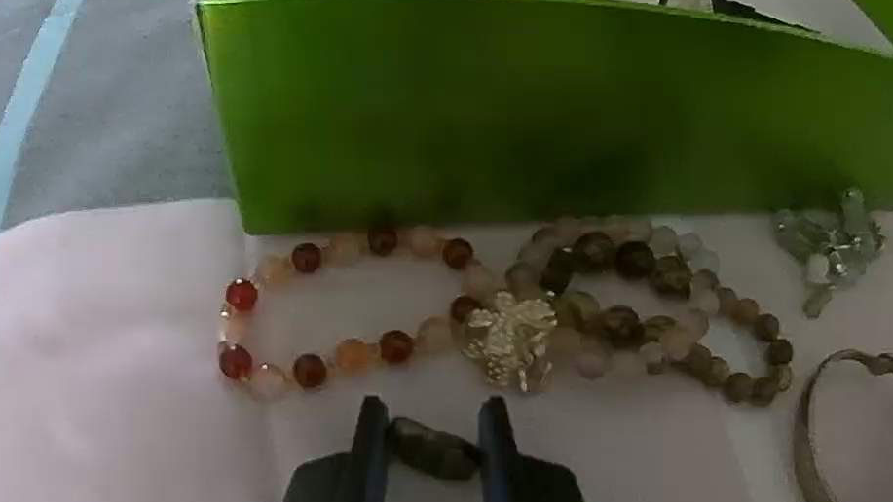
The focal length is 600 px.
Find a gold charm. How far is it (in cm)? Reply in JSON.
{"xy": [507, 336], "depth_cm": 13.4}
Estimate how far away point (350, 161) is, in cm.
13.3
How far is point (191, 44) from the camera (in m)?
0.20
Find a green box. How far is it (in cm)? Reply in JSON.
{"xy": [361, 103], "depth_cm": 11.9}
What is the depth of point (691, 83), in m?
0.12
